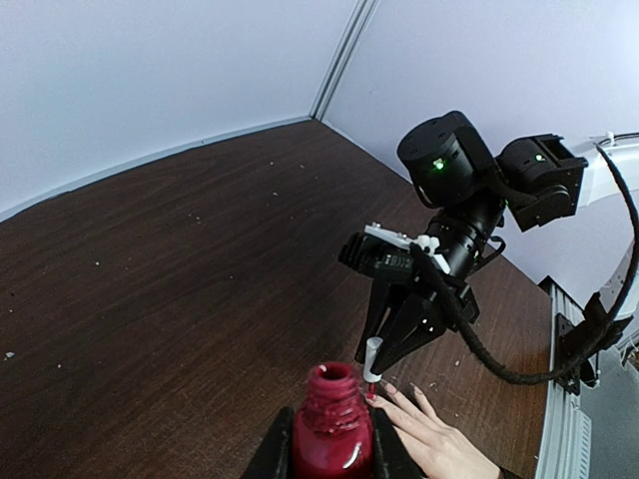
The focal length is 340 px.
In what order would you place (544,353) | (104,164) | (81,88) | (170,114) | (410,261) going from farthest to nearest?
(544,353) → (170,114) → (104,164) → (81,88) → (410,261)

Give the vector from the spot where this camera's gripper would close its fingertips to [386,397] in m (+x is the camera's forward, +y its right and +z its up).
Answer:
(0.235, 0.061, -0.103)

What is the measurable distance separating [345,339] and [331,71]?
65.5cm

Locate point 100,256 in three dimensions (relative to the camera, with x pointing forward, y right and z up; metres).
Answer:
(0.315, -0.253, -0.008)

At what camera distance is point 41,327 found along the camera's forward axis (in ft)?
0.767

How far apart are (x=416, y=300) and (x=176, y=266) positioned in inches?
10.16

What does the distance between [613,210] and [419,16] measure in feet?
1.987

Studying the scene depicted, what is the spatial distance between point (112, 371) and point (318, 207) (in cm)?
37.7

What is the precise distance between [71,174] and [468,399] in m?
0.608

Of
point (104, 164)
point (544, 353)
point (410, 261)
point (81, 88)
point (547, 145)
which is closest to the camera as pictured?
point (410, 261)

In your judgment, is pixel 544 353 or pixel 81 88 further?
pixel 544 353

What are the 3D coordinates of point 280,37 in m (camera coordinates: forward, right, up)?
(0.538, -0.089, 0.396)

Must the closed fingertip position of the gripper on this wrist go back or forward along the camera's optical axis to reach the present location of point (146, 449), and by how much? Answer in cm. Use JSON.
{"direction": "forward", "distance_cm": 12.0}

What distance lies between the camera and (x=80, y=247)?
30.9 centimetres

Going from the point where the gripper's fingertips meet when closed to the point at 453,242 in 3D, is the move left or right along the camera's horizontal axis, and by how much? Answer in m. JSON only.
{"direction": "right", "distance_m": 0.109}

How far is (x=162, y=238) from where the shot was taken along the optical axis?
0.368m

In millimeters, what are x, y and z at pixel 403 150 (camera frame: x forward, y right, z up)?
(275, 65, 85)

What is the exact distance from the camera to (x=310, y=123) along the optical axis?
0.754 metres

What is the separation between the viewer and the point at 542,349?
1.641 feet

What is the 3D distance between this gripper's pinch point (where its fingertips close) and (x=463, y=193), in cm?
23.1

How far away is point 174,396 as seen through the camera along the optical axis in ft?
0.838

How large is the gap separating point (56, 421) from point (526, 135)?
857mm

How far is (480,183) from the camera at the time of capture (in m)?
0.266

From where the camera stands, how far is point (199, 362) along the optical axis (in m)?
0.288

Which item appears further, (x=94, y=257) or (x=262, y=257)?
(x=262, y=257)

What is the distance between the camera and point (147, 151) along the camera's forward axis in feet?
1.516

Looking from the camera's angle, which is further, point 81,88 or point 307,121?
point 307,121
